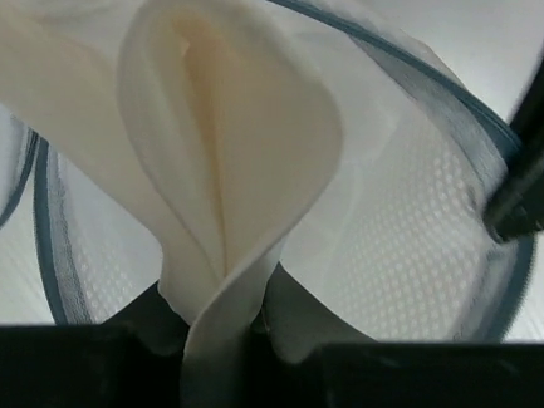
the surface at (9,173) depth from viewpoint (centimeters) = 23
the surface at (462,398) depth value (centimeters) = 3
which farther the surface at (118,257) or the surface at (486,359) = surface at (118,257)
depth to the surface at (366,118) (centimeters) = 25
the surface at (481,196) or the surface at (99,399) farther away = surface at (481,196)
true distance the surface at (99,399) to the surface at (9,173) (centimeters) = 23
